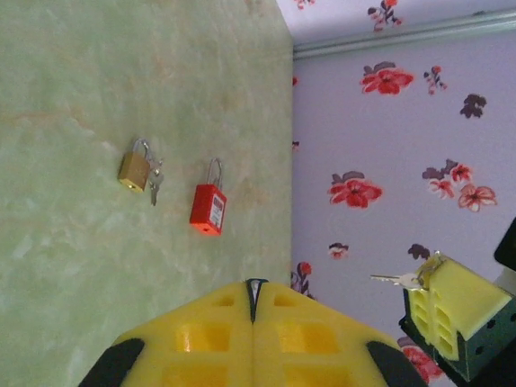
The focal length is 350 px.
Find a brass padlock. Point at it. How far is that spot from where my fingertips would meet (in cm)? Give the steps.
Where the fingertips would meet: pixel (253, 281), depth ≈ 9.5 cm
Brass padlock: pixel (135, 170), depth ≈ 27.5 cm
Ahead = object depth - fingertip depth = 27.5 - 9.5 = 18.0 cm
Right of the fingertips ≈ -9.0 cm
Down from the fingertips ≈ -3.0 cm
Distance = √(ahead² + right² + down²) = √(18.0² + (-9.0)² + (-3.0)²) = 20.3 cm
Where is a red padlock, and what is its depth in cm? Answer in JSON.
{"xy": [207, 218], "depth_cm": 36.4}
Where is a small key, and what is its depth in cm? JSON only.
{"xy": [408, 281], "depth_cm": 22.2}
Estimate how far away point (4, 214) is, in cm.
18.6
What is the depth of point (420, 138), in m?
0.781
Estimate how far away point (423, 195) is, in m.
0.756
